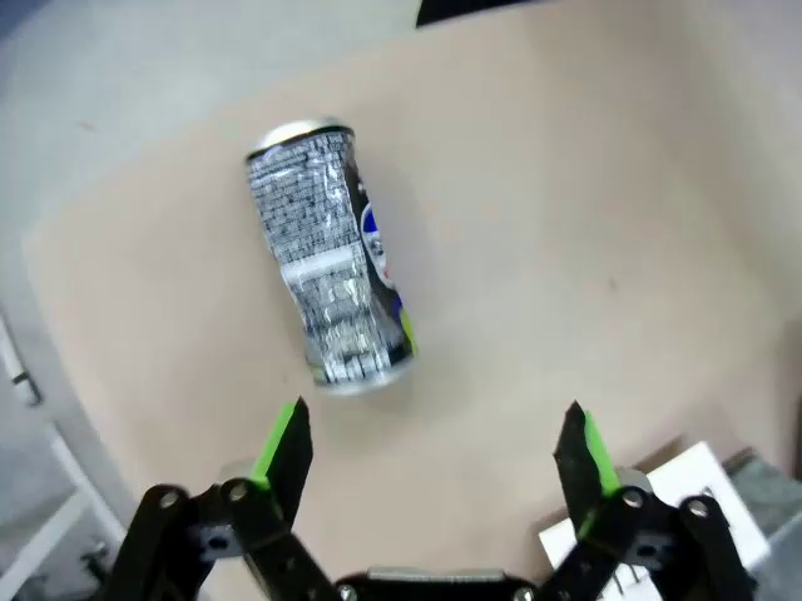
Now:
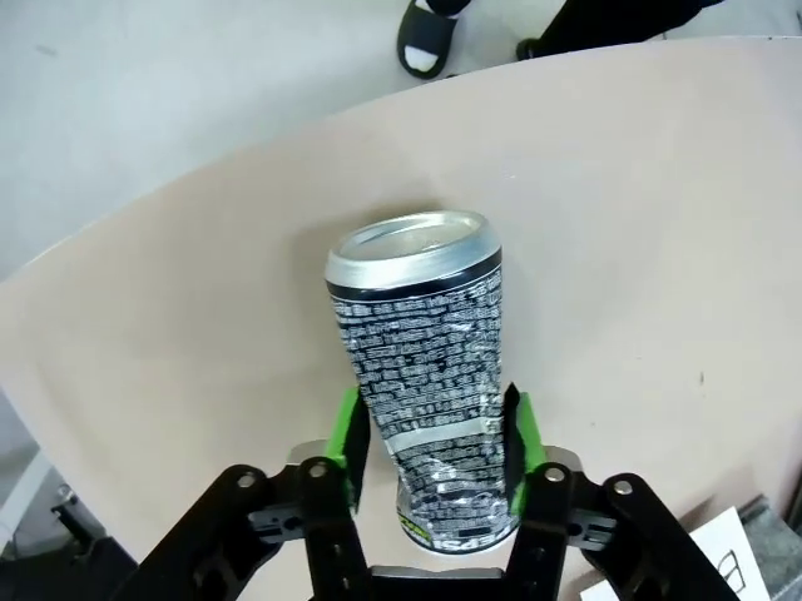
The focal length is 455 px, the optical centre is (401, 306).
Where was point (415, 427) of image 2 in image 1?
[301, 256]
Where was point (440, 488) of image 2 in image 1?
[325, 314]
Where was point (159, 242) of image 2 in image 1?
[160, 177]
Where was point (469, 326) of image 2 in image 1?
[323, 169]
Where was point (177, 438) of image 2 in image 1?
[158, 328]
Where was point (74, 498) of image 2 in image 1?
[105, 550]
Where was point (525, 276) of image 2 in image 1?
[406, 185]
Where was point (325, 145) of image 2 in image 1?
[261, 109]
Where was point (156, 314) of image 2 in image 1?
[153, 227]
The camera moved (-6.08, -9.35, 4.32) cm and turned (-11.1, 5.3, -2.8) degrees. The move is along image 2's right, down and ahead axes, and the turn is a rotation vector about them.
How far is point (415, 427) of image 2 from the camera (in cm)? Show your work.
Match in image 1: (301, 256)
Lens distortion: small
Without the rotation = (301, 256) rotated by (11.1, -5.3, 2.8) degrees = (255, 155)
Shift in y = 155 − 427 = -272 px
Pixels from centre = 155 − 306 = -151 px
Depth = (focal length × move down − pixels from centre × move ahead) / shift = (455 × (-9.35) − (-151) × 4.32) / (-272) = (-4254.25 − (-652.32)) / (-272) = -3601.93 / (-272) = 13.2 cm
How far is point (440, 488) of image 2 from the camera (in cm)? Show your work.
Match in image 1: (325, 314)
Lens distortion: too large to triangulate
Depth ≈ 13.9 cm
